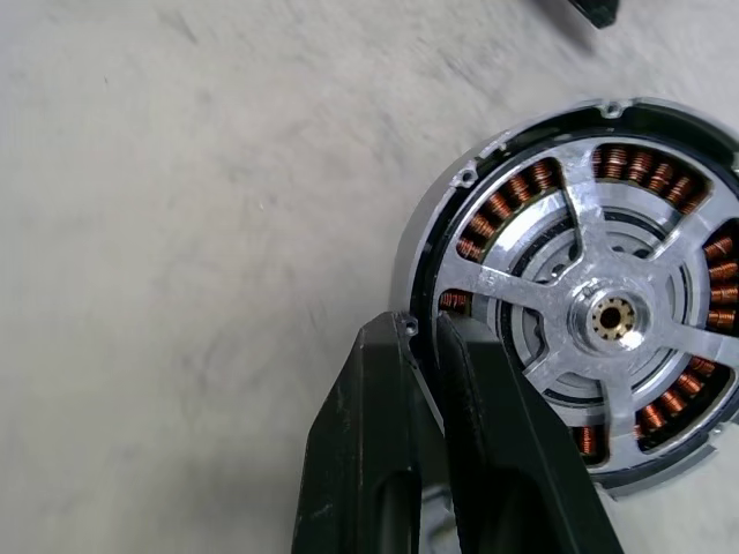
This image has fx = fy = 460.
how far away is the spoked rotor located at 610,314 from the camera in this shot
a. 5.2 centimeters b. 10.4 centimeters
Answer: b
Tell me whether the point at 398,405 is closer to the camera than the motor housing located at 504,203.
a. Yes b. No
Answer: a
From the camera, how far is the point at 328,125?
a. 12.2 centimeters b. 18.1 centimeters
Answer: a
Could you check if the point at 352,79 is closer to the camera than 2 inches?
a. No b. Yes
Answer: a
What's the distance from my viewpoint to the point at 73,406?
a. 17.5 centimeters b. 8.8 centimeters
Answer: b
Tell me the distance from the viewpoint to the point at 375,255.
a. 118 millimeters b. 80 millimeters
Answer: a
